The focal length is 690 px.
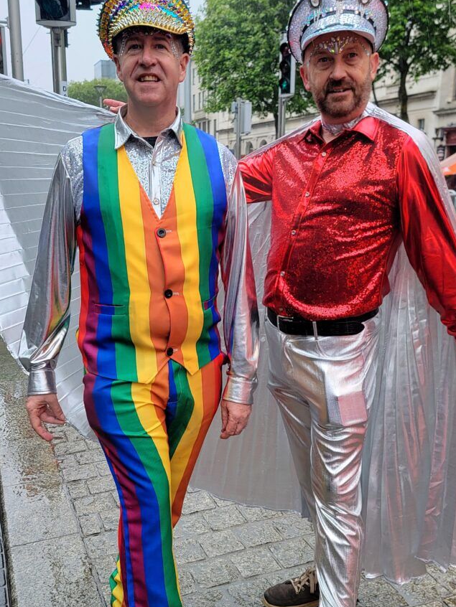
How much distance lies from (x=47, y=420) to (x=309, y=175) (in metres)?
1.19

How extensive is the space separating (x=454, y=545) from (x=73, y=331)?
1.65 metres

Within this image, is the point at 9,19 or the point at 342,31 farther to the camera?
the point at 9,19

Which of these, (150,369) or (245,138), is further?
(245,138)

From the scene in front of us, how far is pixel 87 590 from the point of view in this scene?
281cm

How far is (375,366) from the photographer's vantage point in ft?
7.80

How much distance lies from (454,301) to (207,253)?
794mm

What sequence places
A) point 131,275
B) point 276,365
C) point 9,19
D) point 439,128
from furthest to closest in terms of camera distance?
point 439,128 > point 9,19 > point 276,365 > point 131,275

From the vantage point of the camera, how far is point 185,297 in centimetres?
209

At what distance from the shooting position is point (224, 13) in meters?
32.3

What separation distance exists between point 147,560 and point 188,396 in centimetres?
50

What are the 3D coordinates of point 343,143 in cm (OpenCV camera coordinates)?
(38, -52, 228)

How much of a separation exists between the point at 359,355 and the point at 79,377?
1088mm

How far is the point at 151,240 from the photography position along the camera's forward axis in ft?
6.69

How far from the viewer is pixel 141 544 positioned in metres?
2.05

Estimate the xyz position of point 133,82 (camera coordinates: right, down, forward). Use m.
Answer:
(-0.27, -0.64, 2.06)

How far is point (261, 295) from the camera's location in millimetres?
2780

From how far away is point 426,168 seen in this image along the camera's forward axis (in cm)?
217

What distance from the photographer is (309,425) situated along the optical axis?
240 cm

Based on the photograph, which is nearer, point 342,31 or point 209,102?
point 342,31

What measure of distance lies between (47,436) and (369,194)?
1278 millimetres

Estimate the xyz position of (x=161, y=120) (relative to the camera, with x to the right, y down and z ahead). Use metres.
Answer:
(-0.20, -0.55, 2.13)

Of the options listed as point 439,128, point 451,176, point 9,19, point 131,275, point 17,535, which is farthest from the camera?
point 439,128
